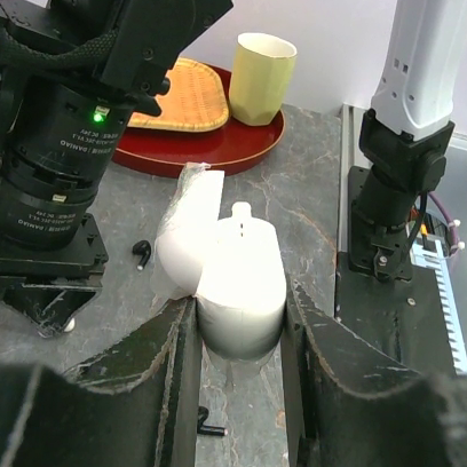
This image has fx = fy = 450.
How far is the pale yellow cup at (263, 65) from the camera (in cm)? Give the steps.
True size ~ 12.6 cm
Edge pixels: (253, 124), (269, 34)
Size in the image = sqrt((269 - 253)**2 + (124 - 34)**2) = 91 px
Depth = focal length * true size / size in the image = 450 * 12.6 / 91 = 62.3 cm
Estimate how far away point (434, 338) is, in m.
0.430
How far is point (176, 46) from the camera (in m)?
0.210
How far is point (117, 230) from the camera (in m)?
0.459
